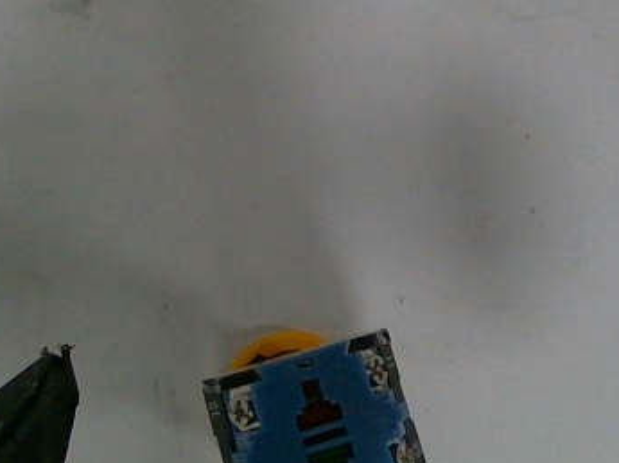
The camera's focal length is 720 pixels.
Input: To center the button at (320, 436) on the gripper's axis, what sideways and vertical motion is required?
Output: 0.4 cm to the left; 2.5 cm down
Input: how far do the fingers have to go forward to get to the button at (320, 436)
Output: 0.8 cm
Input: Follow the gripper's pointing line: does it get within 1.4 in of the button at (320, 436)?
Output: Yes
